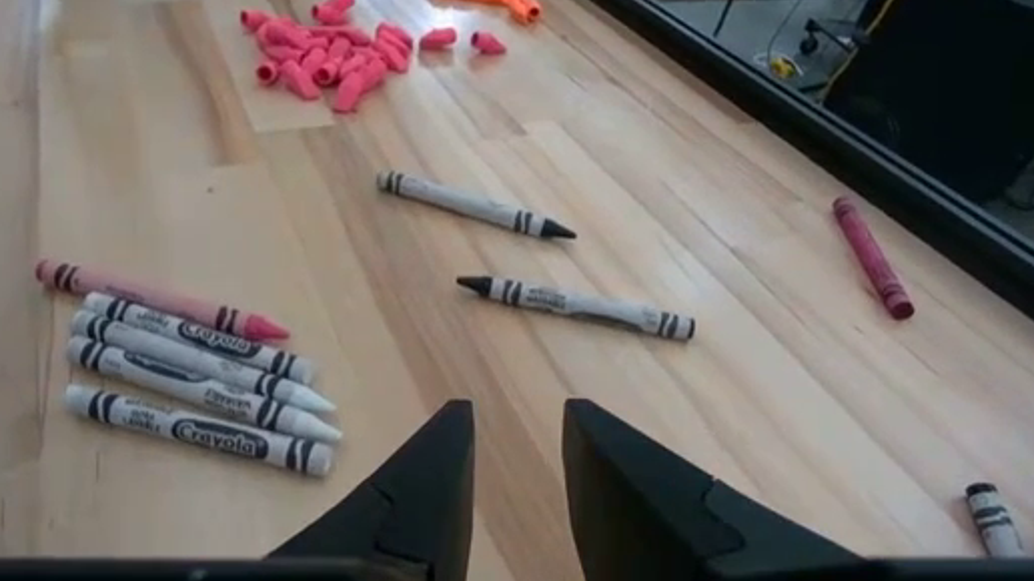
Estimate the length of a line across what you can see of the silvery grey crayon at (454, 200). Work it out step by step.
Physical span ~ 9.3 cm
Endpoints: (377, 176), (577, 238)
Span in the image = sqrt((577 - 377)**2 + (238 - 176)**2) = 209 px
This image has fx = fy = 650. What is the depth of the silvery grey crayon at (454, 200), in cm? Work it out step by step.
Distance = focal length * physical span / span in the image = 650 * 9.3 / 209 = 28.9 cm
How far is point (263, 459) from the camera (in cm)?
18.8
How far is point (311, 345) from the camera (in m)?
0.22
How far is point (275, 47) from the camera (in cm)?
36.8
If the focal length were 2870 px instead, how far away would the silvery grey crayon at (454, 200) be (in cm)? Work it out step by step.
Distance = focal length * physical span / span in the image = 2870 * 9.3 / 209 = 127.7 cm
